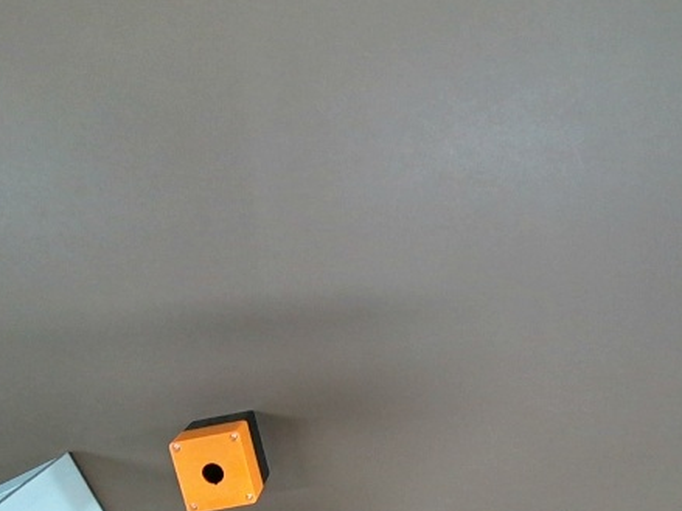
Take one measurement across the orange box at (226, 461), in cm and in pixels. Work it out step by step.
Physical size: about 8.7 cm
Opposite edges: (175, 475), (263, 452)
Apparent size = sqrt((263 - 175)^2 + (475 - 452)^2) = 91 px
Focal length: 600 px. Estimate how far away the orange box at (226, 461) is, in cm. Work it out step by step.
Depth = focal length * physical size / apparent size = 600 * 8.7 / 91 = 57.4 cm
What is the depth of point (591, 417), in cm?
64.5
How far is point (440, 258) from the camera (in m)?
0.617
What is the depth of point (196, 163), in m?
0.603
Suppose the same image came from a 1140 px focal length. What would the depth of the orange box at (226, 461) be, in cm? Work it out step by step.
Depth = focal length * physical size / apparent size = 1140 * 8.7 / 91 = 109.0 cm
